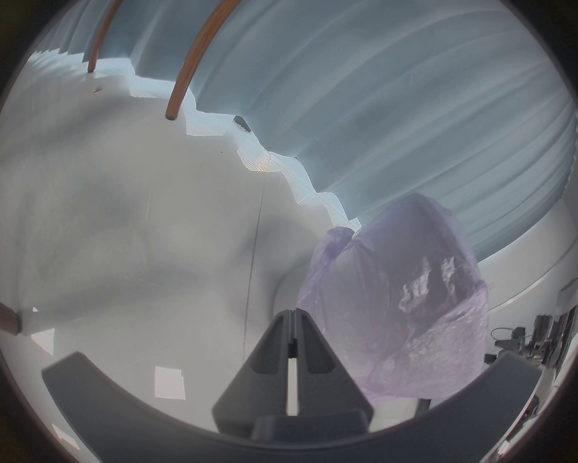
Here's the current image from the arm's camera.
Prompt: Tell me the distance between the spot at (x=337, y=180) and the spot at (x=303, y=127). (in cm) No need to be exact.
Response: The distance is about 18 centimetres.

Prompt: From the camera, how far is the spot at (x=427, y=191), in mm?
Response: The camera is 432 millimetres from the spot at (x=427, y=191).

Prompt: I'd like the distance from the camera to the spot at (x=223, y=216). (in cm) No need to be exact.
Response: It's about 24 centimetres away.

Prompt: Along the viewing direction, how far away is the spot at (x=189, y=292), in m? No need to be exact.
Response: I'd say 0.16 metres.

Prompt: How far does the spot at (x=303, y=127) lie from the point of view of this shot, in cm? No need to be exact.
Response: About 34 centimetres.

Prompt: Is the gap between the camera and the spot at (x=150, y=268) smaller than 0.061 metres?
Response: Nope

